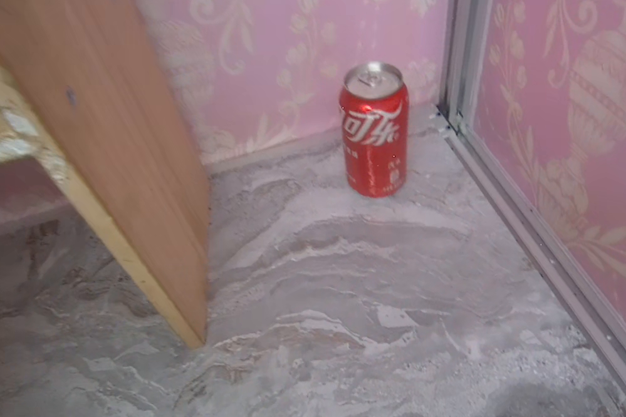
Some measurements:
I'm curious how wide the red cola can at <373, 99> is. Answer: Around 6.1 cm, I'd say.
